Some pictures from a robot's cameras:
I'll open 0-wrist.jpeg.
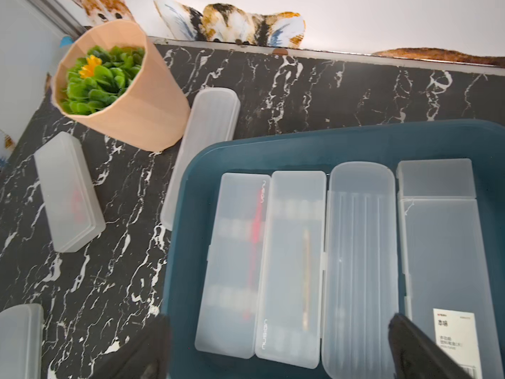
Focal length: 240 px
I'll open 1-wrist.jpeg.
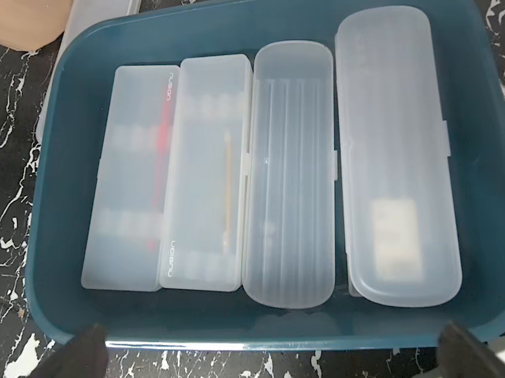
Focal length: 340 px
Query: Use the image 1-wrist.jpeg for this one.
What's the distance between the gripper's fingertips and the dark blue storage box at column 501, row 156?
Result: 20.0 cm
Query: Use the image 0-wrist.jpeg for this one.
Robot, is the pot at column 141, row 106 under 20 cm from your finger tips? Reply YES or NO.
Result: NO
